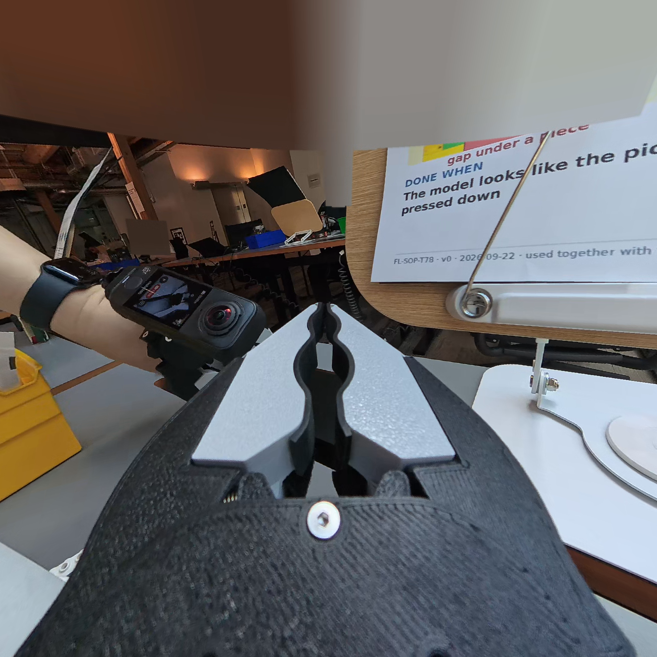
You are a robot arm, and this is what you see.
- pixel (215, 609) depth (from camera): 1.6 inches.
- depth at pixel (383, 222): 5.5 inches.
- depth reading for pixel (293, 274): 184.0 inches.
- 3D distance between pixel (471, 343) and pixel (293, 274): 135.7 inches.
- line length pixel (215, 609) to pixel (77, 330): 11.2 inches.
- pixel (471, 343)/pixel (259, 278) farther from lens: Pixel (259, 278).
- pixel (77, 330) z distance from camera: 9.4 inches.
- pixel (150, 296) depth from viewpoint: 7.6 inches.
